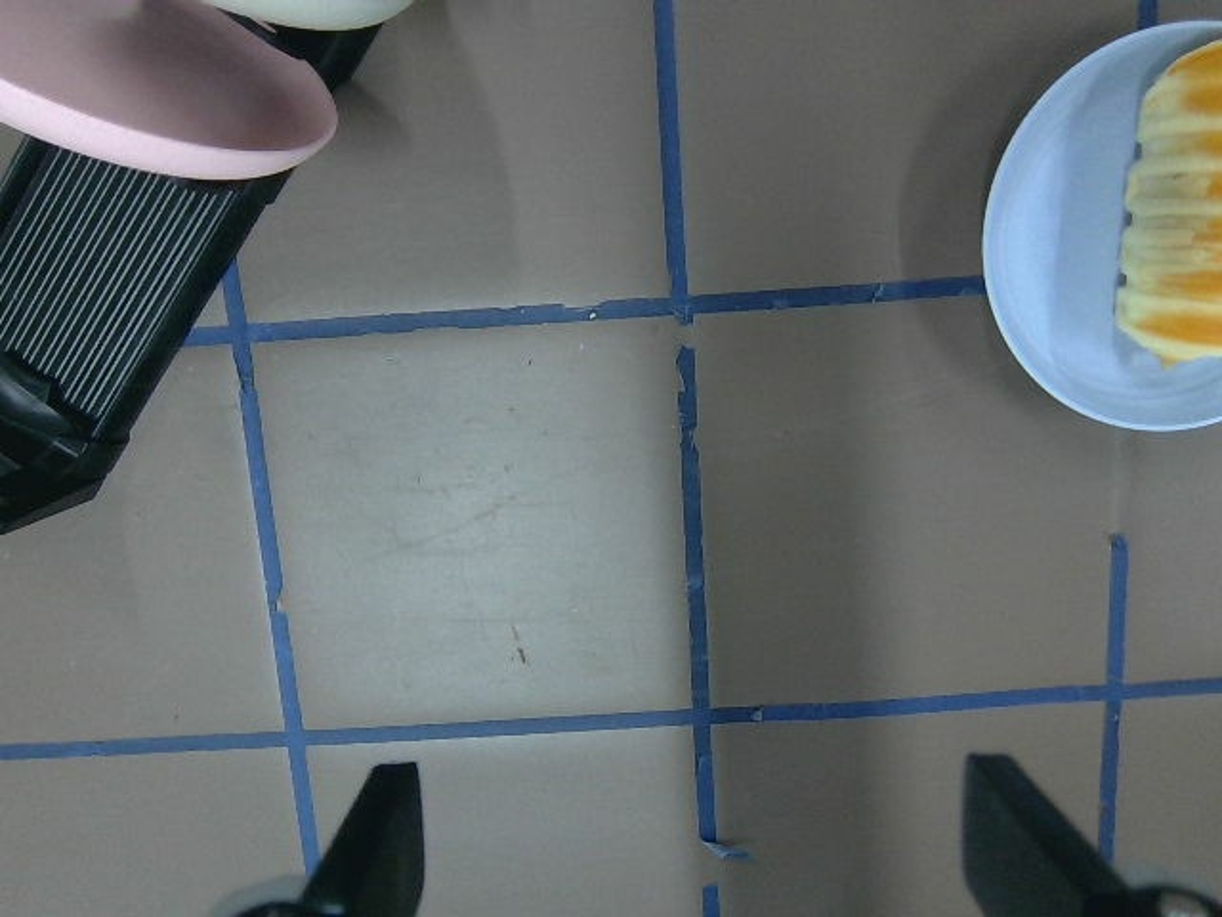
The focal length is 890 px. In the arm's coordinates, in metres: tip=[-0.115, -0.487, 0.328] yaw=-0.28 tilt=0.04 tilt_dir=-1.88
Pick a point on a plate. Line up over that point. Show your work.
Plate: pixel (1054, 218)
Going straight down, the gripper lands at: (643, 475)
Gap right in the picture ≈ 0.218 m
Gap up in the picture ≈ 0.135 m
Picture right, in the arm's axes = (cos(yaw), sin(yaw)) = (cos(-0.28), sin(-0.28)) = (0.961, -0.276)
Picture up, in the arm's axes = (-sin(yaw), cos(yaw)) = (0.276, 0.961)
Move = gap right × picture right + gap up × picture up = 0.218 × (0.961, -0.276) + 0.135 × (0.276, 0.961) = (0.247, 0.070) m
New position = tip + move = (-0.115, -0.487) + (0.247, 0.070) = (0.132, -0.417) m
Distance to move = √(0.247² + 0.070²) = 0.257 m
Already lined up (within 0.02 m)? 0.257 ≥ 0.02, so no
